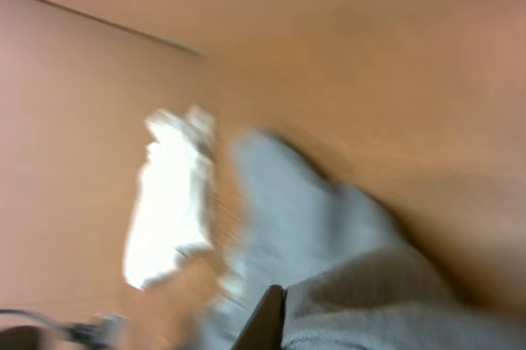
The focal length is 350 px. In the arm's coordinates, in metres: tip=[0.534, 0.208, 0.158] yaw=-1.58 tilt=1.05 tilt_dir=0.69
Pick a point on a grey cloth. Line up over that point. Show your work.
Grey cloth: at (308, 222)
Going straight down, the gripper lands at: (506, 294)
Offset right in the picture ≈ -0.165 m
Offset up in the picture ≈ 0.064 m
Picture right, in the arm's axes = (cos(yaw), sin(yaw)) = (cos(-1.58), sin(-1.58)) = (-0.009, -1.000)
Picture up, in the arm's axes = (-sin(yaw), cos(yaw)) = (1.000, -0.009)
Move = offset right × picture right + offset up × picture up = -0.165 × (-0.009, -1.000) + 0.064 × (1.000, -0.009) = (0.065, 0.164) m
Goal = tip + move = (0.534, 0.208) + (0.065, 0.164) = (0.599, 0.372) m
Distance to move = √(0.065² + 0.164²) = 0.176 m
Lined up before the move (within 0.02 m)? 0.176 ≥ 0.02, so no
